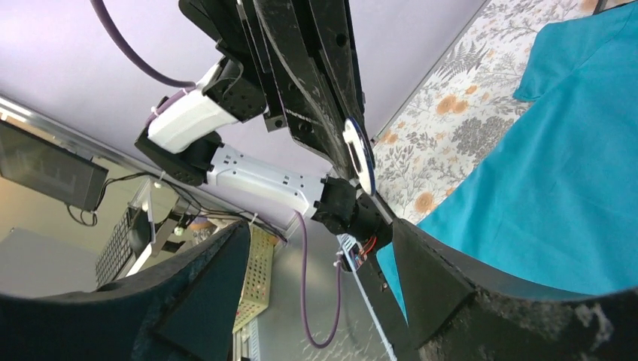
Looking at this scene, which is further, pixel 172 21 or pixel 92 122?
pixel 92 122

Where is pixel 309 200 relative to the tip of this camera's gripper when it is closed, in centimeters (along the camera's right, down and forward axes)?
(-2.1, 0.9, 40.8)

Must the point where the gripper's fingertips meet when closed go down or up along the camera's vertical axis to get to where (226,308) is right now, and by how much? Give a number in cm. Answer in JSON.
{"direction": "down", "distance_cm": 2.4}

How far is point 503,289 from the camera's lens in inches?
2.65

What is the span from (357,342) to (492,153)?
37.8 centimetres

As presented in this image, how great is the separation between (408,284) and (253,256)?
2.734ft

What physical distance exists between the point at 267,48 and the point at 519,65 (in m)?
0.522

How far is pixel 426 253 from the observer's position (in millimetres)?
98

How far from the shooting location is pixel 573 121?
427mm

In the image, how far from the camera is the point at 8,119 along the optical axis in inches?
26.60

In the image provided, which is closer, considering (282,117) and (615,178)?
(282,117)

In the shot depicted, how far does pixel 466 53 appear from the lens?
0.682 m

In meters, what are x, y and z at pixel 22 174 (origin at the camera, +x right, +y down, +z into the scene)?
(-0.677, -0.023, 0.726)

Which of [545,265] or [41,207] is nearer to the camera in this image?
[545,265]

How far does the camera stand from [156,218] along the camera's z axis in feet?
2.547

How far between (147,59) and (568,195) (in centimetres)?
80.2

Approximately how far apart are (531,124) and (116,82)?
2.620 feet

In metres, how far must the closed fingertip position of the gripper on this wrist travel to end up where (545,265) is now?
0.355

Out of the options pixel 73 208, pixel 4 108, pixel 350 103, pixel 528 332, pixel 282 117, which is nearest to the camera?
pixel 528 332

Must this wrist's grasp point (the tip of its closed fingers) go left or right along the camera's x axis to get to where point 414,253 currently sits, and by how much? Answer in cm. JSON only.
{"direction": "right", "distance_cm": 3.2}

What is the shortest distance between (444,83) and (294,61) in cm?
59.5

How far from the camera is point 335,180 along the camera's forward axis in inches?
23.12

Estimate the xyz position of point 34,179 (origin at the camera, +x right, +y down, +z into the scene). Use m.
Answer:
(-0.658, -0.011, 0.734)

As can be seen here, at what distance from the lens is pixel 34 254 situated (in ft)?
6.663

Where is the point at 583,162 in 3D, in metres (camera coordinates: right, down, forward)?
(0.322, -0.027, 0.396)

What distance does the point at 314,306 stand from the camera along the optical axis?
27.15 inches

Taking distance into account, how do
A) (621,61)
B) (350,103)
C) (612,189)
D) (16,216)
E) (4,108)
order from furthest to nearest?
(16,216)
(4,108)
(621,61)
(612,189)
(350,103)
